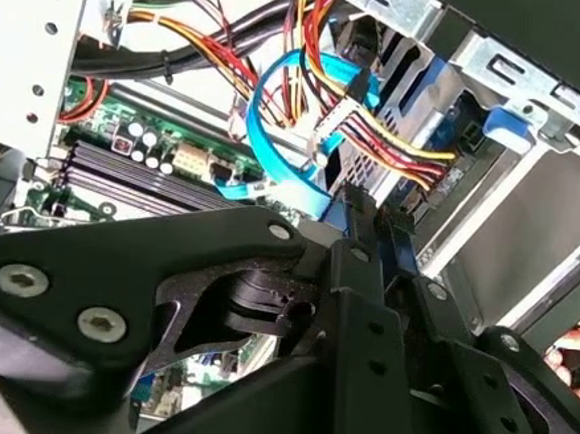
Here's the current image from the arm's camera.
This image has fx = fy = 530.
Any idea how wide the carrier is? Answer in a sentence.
I'd say 1.1 centimeters.
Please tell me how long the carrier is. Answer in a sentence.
I'd say 1.9 centimeters.
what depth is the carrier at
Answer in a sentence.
The depth is 18.0 centimeters.
